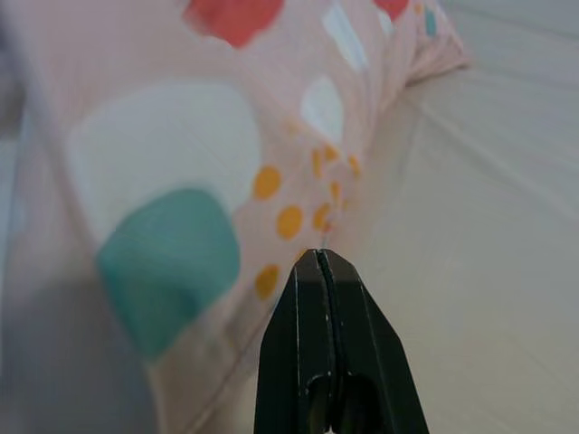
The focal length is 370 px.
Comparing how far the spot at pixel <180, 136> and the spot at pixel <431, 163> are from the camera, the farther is the spot at pixel <431, 163>.
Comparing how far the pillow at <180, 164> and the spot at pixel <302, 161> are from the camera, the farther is the spot at pixel <302, 161>.
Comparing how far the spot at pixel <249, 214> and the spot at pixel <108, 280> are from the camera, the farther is the spot at pixel <249, 214>.
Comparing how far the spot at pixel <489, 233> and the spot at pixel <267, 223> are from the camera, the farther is the spot at pixel <489, 233>.
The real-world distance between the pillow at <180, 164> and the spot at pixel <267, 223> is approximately 41 mm.
